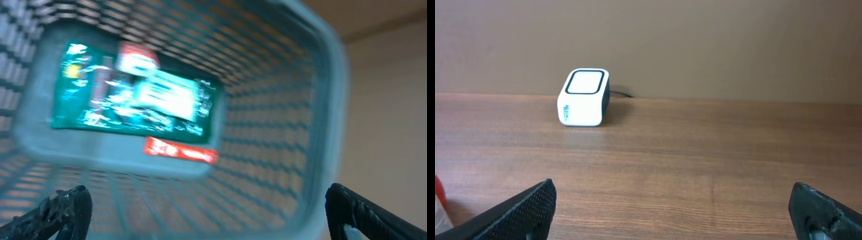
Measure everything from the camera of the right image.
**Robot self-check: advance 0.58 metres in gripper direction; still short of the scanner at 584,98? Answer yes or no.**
no

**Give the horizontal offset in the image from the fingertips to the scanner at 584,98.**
left by 0.180 metres

